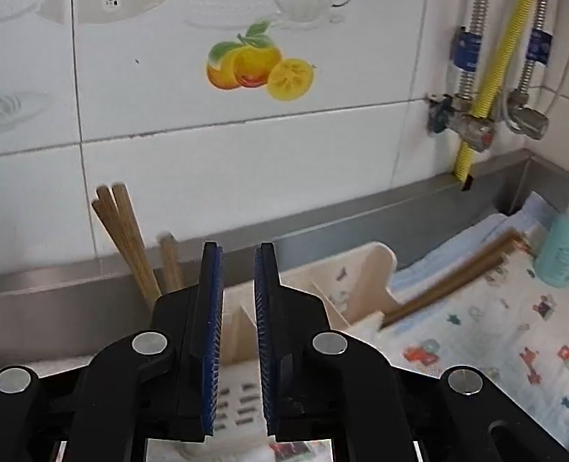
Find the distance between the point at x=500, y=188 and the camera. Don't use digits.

twenty-five inches

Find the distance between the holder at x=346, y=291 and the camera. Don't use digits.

fifteen inches

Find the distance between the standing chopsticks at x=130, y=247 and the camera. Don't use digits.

nine inches

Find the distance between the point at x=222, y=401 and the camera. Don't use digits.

eleven inches

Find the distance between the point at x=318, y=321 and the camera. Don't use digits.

four inches

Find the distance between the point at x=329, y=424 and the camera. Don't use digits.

three inches

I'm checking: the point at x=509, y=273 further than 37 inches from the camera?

nope

